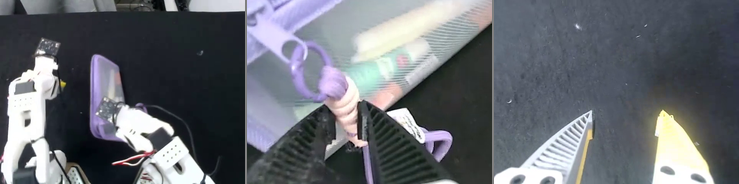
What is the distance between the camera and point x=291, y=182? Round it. 9 centimetres
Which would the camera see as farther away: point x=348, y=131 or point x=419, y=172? point x=348, y=131
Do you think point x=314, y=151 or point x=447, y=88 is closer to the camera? point x=314, y=151
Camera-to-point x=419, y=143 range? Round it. 11 centimetres
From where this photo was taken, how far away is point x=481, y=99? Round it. 23 centimetres
